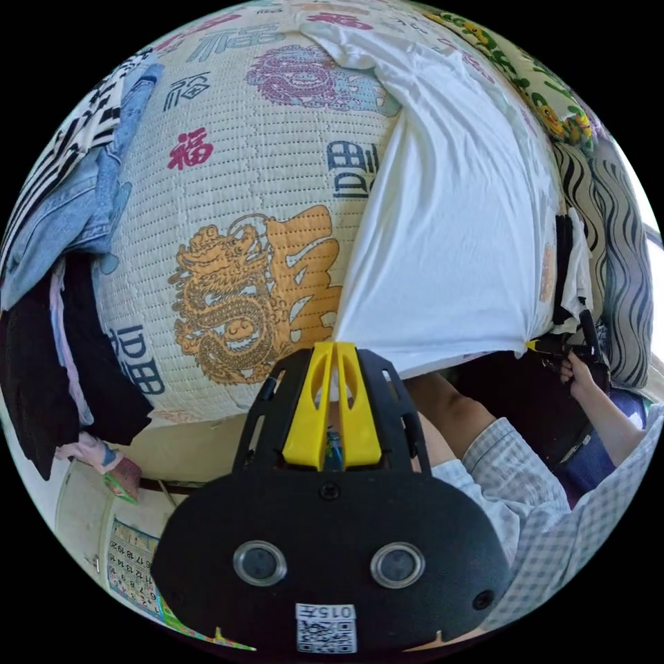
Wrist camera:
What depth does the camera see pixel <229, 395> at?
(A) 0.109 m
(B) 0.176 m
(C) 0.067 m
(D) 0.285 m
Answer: B
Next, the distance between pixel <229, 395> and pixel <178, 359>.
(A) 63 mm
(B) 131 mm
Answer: A
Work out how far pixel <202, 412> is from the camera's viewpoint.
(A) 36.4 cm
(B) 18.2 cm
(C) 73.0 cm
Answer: B
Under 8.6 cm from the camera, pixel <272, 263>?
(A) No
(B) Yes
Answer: A
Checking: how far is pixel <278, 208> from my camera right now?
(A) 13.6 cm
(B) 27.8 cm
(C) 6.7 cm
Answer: A
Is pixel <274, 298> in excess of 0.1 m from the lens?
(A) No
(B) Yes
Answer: B
